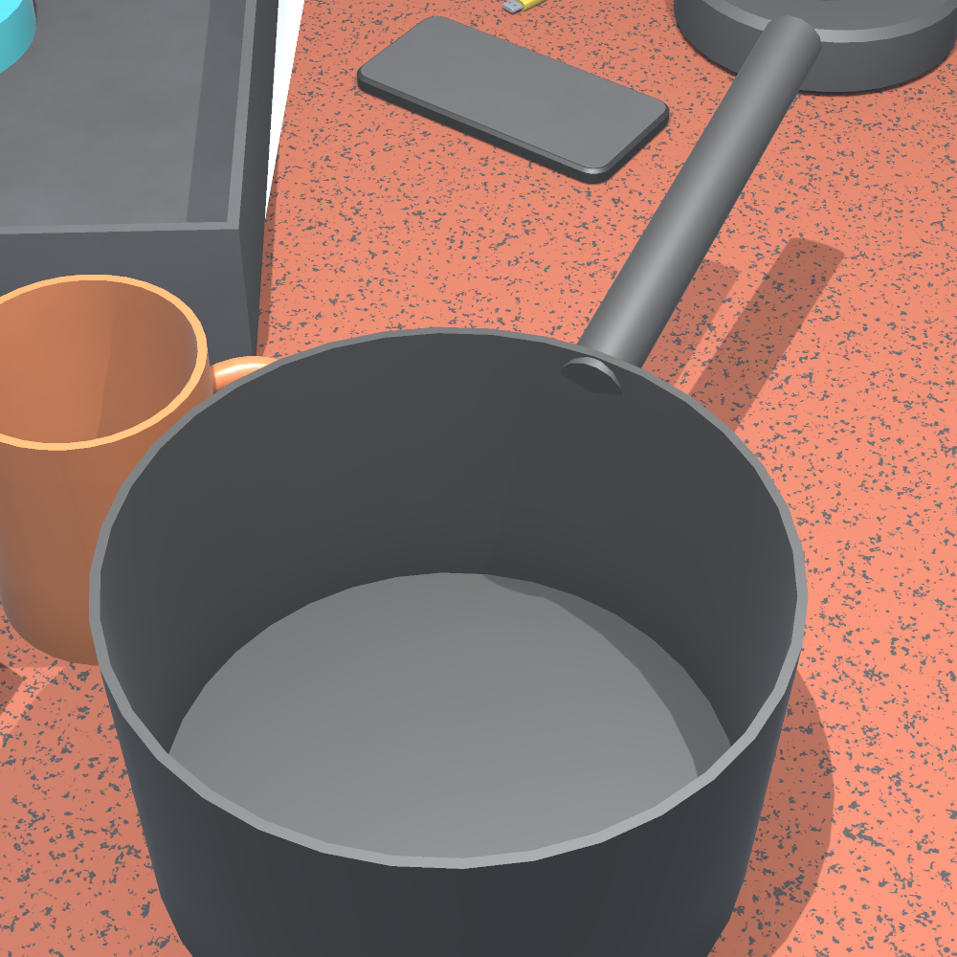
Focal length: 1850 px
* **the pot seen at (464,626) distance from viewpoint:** 64.7 cm
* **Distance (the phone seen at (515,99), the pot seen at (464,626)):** 31.7 cm
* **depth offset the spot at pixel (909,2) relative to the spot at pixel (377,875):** 42.1 cm
